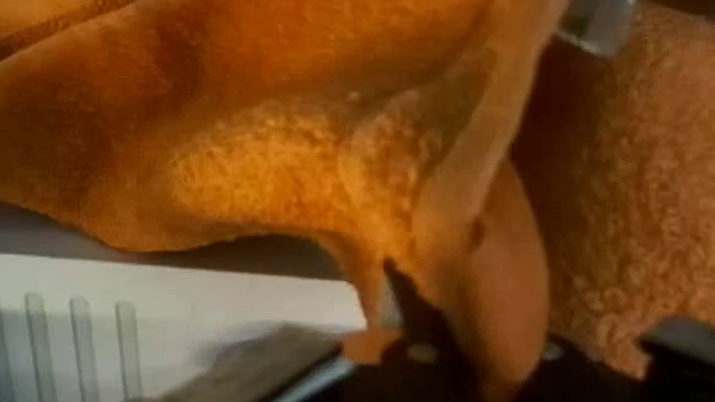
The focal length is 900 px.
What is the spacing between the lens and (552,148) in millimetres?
209

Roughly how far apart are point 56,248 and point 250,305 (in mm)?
80

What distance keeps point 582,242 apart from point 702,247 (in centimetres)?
2.4

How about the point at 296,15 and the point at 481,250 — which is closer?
the point at 481,250

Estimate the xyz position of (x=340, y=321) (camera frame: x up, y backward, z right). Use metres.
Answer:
(-0.042, -0.318, -0.006)

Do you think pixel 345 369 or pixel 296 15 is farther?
pixel 296 15

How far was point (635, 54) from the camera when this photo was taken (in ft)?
0.698

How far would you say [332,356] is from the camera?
12.4 cm

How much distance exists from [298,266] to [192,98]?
0.097 metres

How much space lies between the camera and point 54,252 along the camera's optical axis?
1.098 ft

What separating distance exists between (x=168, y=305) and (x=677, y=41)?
0.198 metres

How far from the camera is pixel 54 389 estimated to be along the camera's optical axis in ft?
1.159

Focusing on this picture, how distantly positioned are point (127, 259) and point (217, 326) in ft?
0.136

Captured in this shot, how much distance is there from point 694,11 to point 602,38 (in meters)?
0.130

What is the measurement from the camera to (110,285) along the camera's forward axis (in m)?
0.331

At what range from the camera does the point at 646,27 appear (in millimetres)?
216

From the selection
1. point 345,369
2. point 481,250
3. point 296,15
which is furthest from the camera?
point 296,15

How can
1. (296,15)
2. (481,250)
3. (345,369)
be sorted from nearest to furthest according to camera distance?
(345,369) → (481,250) → (296,15)

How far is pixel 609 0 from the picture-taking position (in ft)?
0.697

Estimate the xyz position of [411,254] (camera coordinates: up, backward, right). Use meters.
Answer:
(-0.009, -0.155, 0.009)

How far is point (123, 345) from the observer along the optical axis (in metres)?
0.340

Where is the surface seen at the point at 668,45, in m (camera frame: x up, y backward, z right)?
(0.036, -0.215, 0.071)
